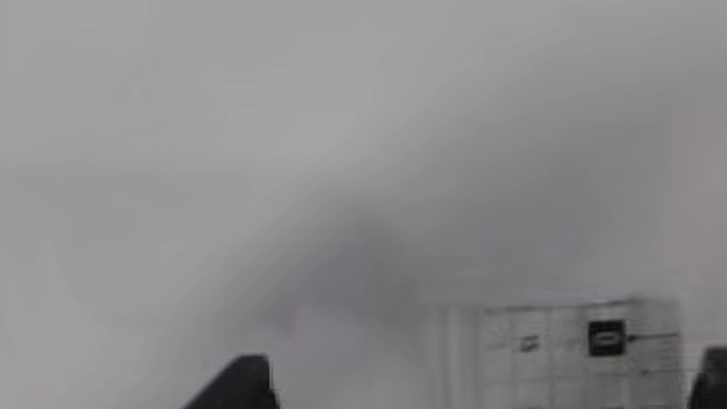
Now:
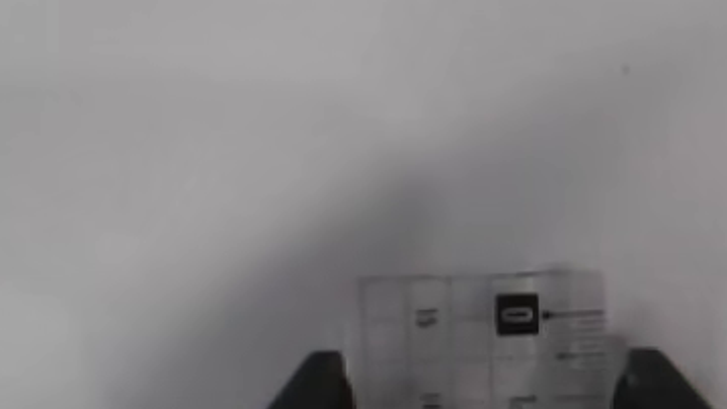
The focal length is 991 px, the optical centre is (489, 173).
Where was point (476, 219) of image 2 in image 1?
[570, 259]
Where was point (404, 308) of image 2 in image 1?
[510, 336]
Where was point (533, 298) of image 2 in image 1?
[620, 324]
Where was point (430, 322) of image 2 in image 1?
[532, 347]
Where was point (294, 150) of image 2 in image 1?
[419, 204]
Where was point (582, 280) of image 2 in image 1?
[659, 309]
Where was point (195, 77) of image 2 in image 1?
[340, 146]
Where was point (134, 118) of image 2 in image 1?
[290, 179]
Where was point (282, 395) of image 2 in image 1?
on the gripper
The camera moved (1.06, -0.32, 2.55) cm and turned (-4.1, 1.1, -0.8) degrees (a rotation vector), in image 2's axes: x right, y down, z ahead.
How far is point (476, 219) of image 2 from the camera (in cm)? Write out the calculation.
Same point in image 1: (570, 259)
Lens distortion: small
Without the rotation = (570, 259) rotated by (4.1, -1.1, 0.8) degrees = (550, 189)
Parallax in x = 550 - 476 = 74 px
Pixels from centre = 550 - 489 = 61 px
Depth = (focal length × move right - pixels from centre × move ahead) / parallax = (991 × 1.06 - 61 × 2.55) / 74 = (1050.46 - 155.55) / 74 = 894.91 / 74 = 12.1 cm
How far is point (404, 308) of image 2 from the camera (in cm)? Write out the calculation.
Same point in image 1: (510, 336)
Lens distortion: small
Without the rotation = (510, 336) rotated by (4.1, -1.1, 0.8) degrees = (489, 264)
Parallax in x = 489 - 404 = 85 px
Pixels from centre = 489 - 489 = 0 px
Depth = (focal length × move right - pixels from centre × move ahead) / parallax = (991 × 1.06 - 0 × 2.55) / 85 = (1050.46 - 0) / 85 = 1050.46 / 85 = 12.4 cm
